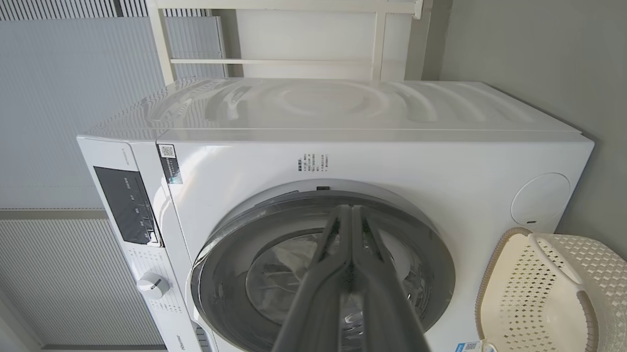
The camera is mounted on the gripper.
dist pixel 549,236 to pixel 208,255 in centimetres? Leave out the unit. 51.0
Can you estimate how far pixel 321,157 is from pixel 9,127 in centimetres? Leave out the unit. 145.6
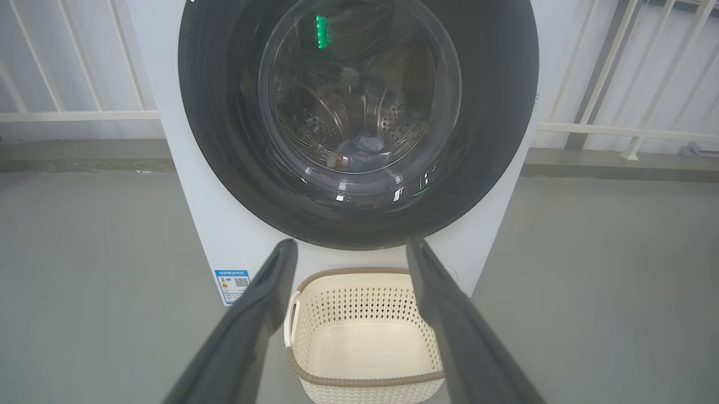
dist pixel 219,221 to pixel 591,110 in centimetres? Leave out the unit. 158.5
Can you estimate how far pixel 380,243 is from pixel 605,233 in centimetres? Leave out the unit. 90.2
